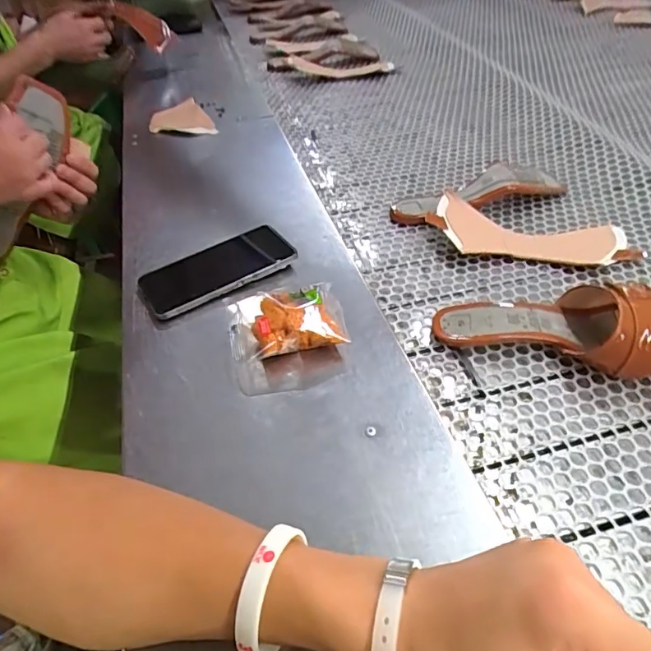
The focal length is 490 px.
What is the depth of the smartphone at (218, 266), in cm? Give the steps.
Edges: (144, 302), (289, 242)
Actual size across the line of sight ~ 16.6 cm
Size in the image = sqrt((289 - 144)**2 + (302 - 242)**2) = 157 px
Depth = focal length * actual size / size in the image = 490 * 16.6 / 157 = 51.8 cm
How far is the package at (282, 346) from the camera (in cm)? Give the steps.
Edges: (231, 350), (347, 332)
Actual size across the line of sight ~ 10.7 cm
Size in the image = sqrt((347 - 231)**2 + (350 - 332)**2) = 117 px
Depth = focal length * actual size / size in the image = 490 * 10.7 / 117 = 44.8 cm
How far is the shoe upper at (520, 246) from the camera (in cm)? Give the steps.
Edges: (435, 216), (641, 258)
Actual size across the line of sight ~ 24.2 cm
Size in the image = sqrt((641 - 435)**2 + (258 - 216)**2) = 210 px
Depth = focal length * actual size / size in the image = 490 * 24.2 / 210 = 56.5 cm
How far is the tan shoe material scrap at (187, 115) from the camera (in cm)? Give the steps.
Edges: (148, 127), (217, 130)
Actual size across the line of sight ~ 11.2 cm
Size in the image = sqrt((217 - 148)**2 + (130 - 127)**2) = 69 px
Depth = focal length * actual size / size in the image = 490 * 11.2 / 69 = 79.5 cm
